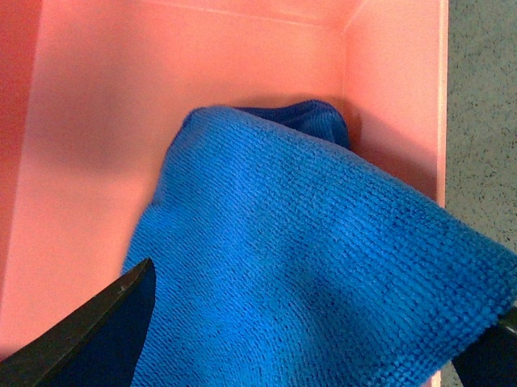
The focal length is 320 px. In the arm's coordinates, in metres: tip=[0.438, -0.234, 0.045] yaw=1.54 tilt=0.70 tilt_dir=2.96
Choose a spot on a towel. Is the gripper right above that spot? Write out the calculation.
Towel: at (309, 270)
Spot straight below the gripper: (264, 264)
Gap right in the picture ≈ 0.015 m
Gap up in the picture ≈ -0.002 m
Picture right, in the arm's axes = (cos(yaw), sin(yaw)) = (cos(1.54), sin(1.54)) = (0.031, 1.000)
Picture up, in the arm's axes = (-sin(yaw), cos(yaw)) = (-1.000, 0.031)
Move = gap right × picture right + gap up × picture up = 0.015 × (0.031, 1.000) + (-0.002) × (-1.000, 0.031) = (0.002, 0.015) m
Target = tip + move = (0.438, -0.234) + (0.002, 0.015) = (0.440, -0.219) m
Length of the move = √(0.002² + 0.015²) = 0.015 m
Lined up (within 0.02 m)? 0.015 < 0.02, so yes
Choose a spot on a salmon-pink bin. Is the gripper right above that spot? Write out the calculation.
Salmon-pink bin: at (102, 76)
Spot straight below the gripper: (264, 264)
Gap right in the picture ≈ -0.099 m
Gap up in the picture ≈ 0.118 m
Picture right, in the arm's axes = (cos(yaw), sin(yaw)) = (cos(1.54), sin(1.54)) = (0.031, 1.000)
Picture up, in the arm's axes = (-sin(yaw), cos(yaw)) = (-1.000, 0.031)
Move = gap right × picture right + gap up × picture up = -0.099 × (0.031, 1.000) + 0.118 × (-1.000, 0.031) = (-0.121, -0.095) m
Target = tip + move = (0.438, -0.234) + (-0.121, -0.095) = (0.317, -0.329) m
Length of the move = √((-0.121)² + (-0.095)²) = 0.154 m
Lined up (within 0.02 m)? 0.154 ≥ 0.02, so no
